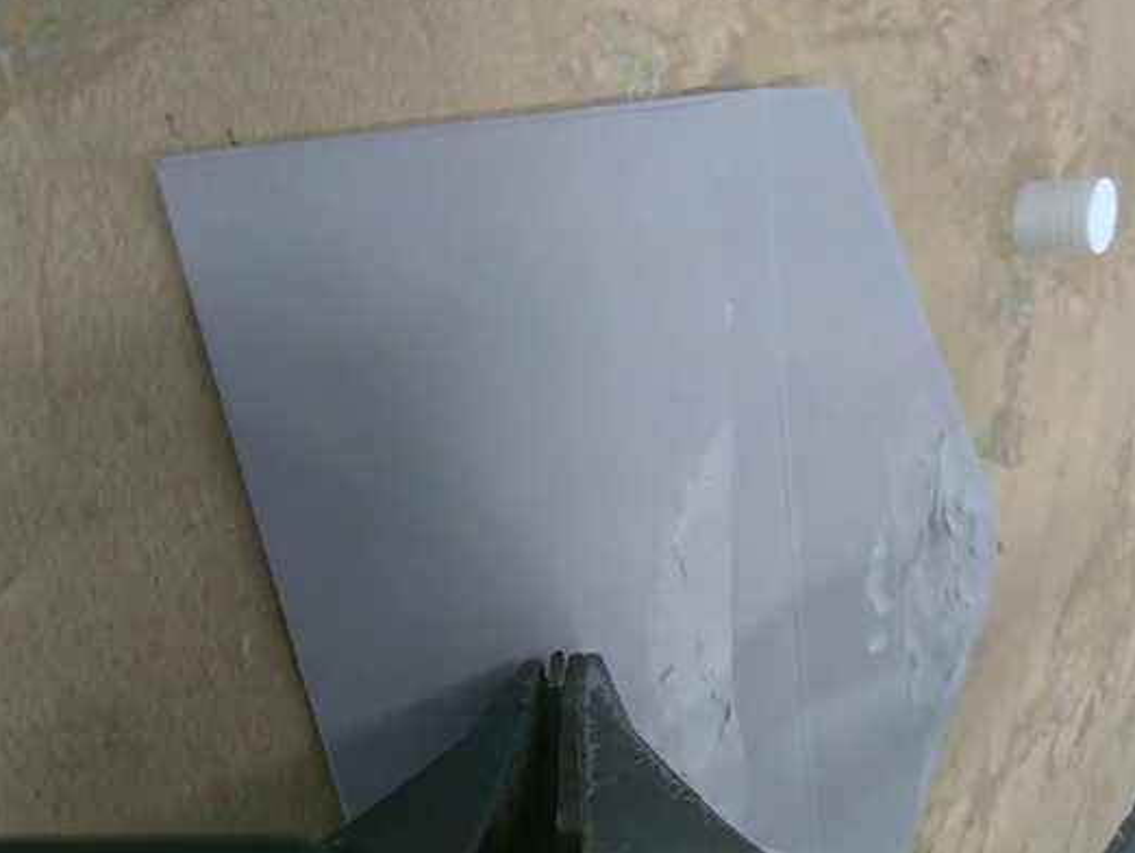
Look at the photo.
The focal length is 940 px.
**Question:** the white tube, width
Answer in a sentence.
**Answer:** It measures about 2.6 cm.

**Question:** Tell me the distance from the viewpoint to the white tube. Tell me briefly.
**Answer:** 24.5 cm from the camera.

